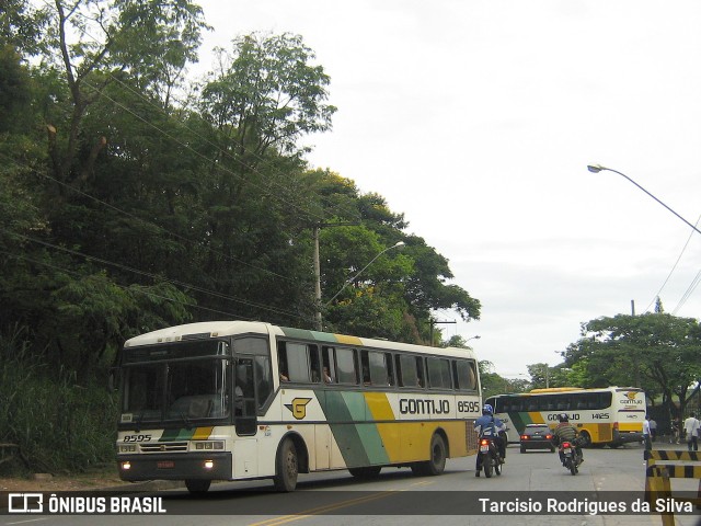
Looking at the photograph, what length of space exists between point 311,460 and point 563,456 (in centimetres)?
797

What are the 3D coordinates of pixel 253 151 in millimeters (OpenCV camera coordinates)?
(-3557, -4079, 32031)

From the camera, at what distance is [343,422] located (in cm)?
1889

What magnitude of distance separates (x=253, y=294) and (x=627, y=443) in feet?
91.4

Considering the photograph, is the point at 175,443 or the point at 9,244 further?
the point at 9,244

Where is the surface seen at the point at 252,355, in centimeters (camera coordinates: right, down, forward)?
(-181, 171, 1612)

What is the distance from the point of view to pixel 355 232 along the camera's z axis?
47812mm

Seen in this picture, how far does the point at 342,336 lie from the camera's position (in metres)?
19.7

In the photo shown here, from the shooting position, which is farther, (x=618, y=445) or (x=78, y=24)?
(x=618, y=445)

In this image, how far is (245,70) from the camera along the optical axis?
31.1m

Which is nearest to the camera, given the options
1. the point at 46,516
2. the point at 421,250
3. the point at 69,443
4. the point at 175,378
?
the point at 46,516

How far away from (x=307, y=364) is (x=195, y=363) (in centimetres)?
313

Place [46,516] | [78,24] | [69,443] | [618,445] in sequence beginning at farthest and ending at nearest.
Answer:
[618,445]
[78,24]
[69,443]
[46,516]

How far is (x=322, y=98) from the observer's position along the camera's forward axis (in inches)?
1265

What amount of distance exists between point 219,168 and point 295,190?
361 centimetres

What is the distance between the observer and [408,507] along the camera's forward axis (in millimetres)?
14109

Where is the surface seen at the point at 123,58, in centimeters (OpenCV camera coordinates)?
(-686, -616, 2634)

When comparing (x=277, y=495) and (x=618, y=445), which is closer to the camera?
(x=277, y=495)

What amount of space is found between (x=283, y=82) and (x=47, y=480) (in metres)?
17.7

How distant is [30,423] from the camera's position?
747 inches

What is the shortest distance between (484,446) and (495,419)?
0.84 meters

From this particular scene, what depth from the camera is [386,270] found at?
49344mm

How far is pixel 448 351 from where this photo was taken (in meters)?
24.0
